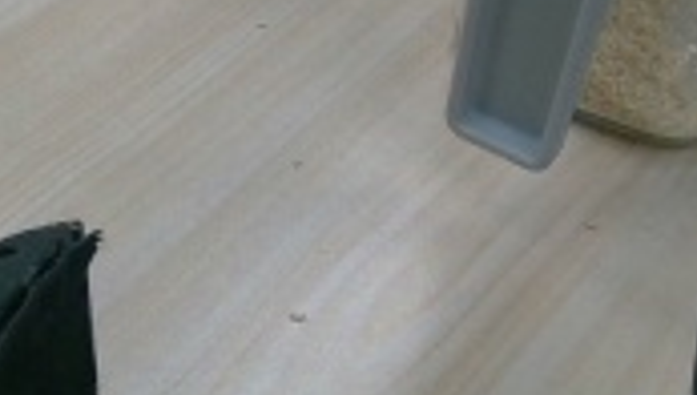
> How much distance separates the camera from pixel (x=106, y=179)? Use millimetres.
It's 191 mm away.
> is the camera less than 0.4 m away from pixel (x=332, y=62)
Yep
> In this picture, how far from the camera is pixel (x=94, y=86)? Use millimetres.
About 209 mm from the camera.
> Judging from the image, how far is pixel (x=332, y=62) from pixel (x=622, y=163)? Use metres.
It comes to 0.072 m.
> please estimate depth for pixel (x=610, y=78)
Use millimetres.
Somewhere near 186 mm.
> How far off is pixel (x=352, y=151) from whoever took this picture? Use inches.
It's about 7.8 in away.
